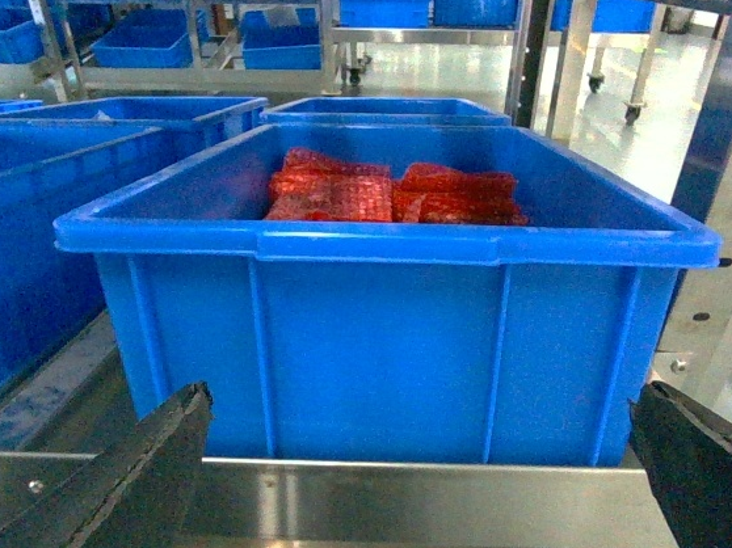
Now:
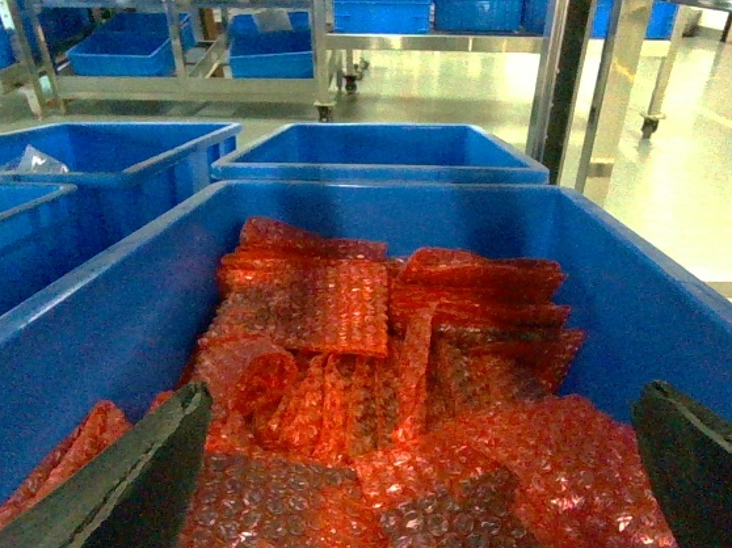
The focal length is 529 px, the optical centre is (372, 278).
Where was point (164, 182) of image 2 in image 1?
[216, 134]
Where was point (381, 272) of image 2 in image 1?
[386, 181]
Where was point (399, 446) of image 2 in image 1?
hidden
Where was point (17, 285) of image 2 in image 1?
hidden
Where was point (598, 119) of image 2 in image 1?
[559, 93]
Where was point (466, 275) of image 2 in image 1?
[446, 181]
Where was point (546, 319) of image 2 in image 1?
[502, 210]
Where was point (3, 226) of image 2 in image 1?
[123, 145]
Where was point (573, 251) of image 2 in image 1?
[523, 166]
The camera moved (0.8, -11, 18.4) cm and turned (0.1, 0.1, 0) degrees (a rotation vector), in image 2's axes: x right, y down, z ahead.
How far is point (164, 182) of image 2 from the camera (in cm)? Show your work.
In image 1: (216, 134)
Lens distortion: small
With the camera's turn undone = (216, 134) rotated by (-0.1, -0.1, 0) degrees = (215, 135)
Parallax in x = 215 - 164 = 51 px
Pixels from centre = 215 - 372 = -157 px
Depth = (focal length × move right - pixels from centre × move ahead) / parallax = (529 × 0.8 - (-157) × 18.4) / 51 = (423.2 - (-2888.8)) / 51 = 3312 / 51 = 64.9 cm
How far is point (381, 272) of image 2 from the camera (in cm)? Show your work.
In image 1: (386, 181)
Lens distortion: small
With the camera's turn undone = (386, 181) rotated by (-0.1, -0.1, 0) degrees = (385, 182)
Parallax in y = 182 - 272 = -90 px
Pixels from centre = 182 - 278 = -96 px
Depth = (focal length × move down - pixels from centre × move ahead) / parallax = (529 × (-11) - (-96) × 18.4) / (-90) = (-5819 - (-1766.4)) / (-90) = -4052.6 / (-90) = 45.0 cm
